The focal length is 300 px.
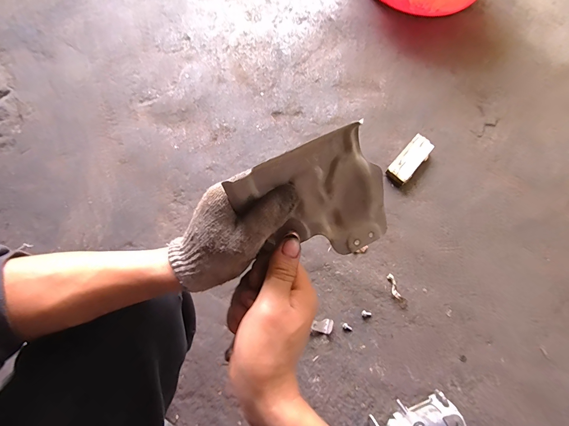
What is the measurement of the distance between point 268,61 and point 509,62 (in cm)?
78.1

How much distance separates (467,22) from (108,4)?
4.037ft

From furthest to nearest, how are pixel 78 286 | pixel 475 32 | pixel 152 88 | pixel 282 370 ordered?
pixel 475 32
pixel 152 88
pixel 78 286
pixel 282 370

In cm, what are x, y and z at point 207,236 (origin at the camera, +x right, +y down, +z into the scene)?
(-6.0, 1.8, 23.1)

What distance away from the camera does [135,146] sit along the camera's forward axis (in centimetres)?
82.1

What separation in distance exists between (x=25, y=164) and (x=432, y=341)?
3.690 feet

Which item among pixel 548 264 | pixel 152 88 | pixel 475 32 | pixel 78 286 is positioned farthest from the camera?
pixel 475 32

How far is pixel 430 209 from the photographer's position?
2.577 ft

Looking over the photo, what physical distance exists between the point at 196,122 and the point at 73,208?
15.55 inches

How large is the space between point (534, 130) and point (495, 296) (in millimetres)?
523

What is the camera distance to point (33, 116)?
843 millimetres

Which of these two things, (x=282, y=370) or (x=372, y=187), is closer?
(x=282, y=370)

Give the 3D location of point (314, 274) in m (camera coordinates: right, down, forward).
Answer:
(0.075, 0.153, 0.734)

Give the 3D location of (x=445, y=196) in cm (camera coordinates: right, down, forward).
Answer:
(43.2, -4.6, 79.6)

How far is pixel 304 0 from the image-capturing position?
1.038 meters

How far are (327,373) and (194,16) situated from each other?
112.9 cm

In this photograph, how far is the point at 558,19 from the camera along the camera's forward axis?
41.24 inches

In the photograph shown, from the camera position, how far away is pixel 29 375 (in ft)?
1.072

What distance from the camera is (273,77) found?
920 millimetres

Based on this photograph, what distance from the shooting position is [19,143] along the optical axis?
0.812 m

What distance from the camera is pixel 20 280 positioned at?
253mm

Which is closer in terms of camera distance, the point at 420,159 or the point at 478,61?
the point at 420,159
